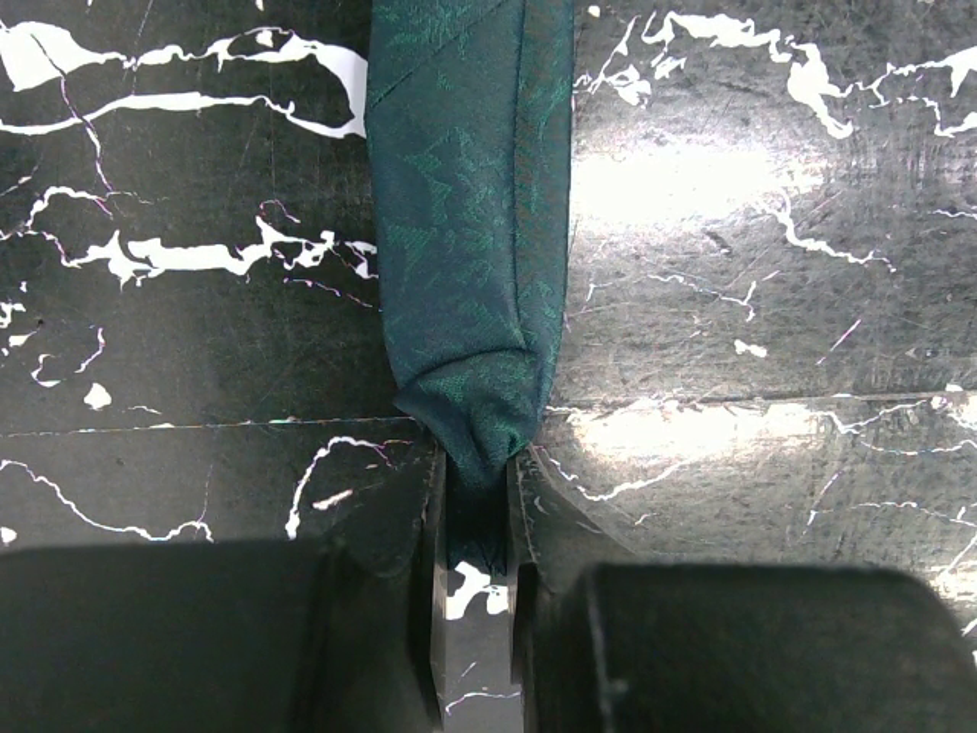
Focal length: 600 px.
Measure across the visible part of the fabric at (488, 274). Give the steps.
Real span ≈ 4.3 cm
Edge pixels: (380, 274), (565, 274)
Apparent span = 565 - 380 = 185 px
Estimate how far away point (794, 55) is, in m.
0.134
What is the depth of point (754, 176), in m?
0.140
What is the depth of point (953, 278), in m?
0.146
